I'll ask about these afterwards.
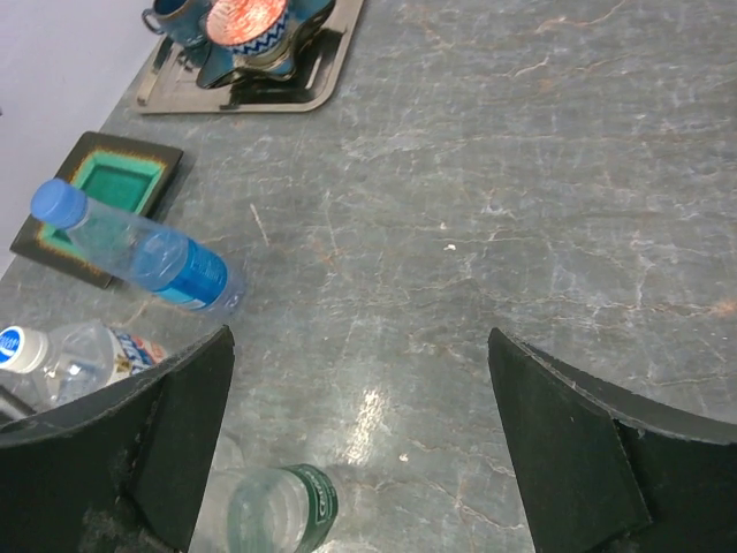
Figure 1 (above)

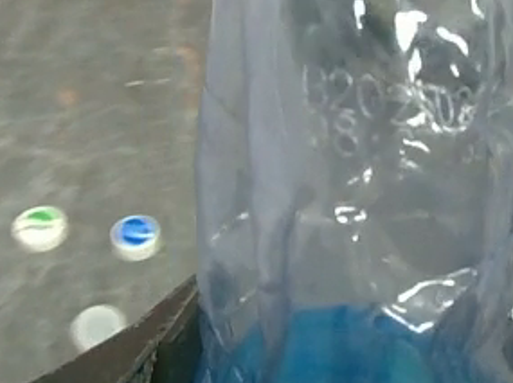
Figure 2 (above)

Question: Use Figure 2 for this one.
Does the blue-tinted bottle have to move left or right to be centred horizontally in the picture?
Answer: left

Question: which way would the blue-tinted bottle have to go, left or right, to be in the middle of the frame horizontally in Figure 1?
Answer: right

